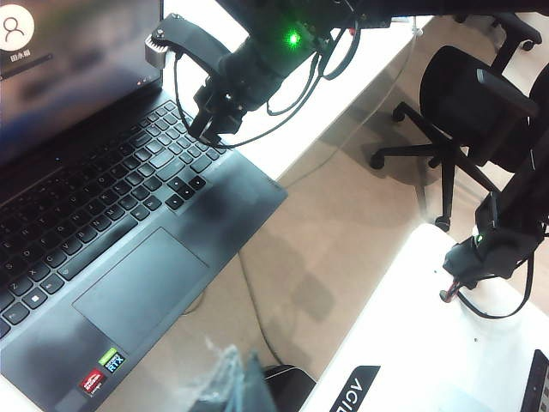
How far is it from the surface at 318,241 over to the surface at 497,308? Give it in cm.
~89.2 centimetres
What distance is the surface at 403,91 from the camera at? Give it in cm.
~208.9 centimetres
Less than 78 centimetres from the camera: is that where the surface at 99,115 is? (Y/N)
Y
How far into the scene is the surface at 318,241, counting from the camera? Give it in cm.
~145.6 centimetres
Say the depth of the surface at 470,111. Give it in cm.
~146.4 centimetres
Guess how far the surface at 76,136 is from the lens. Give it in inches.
~18.6 inches
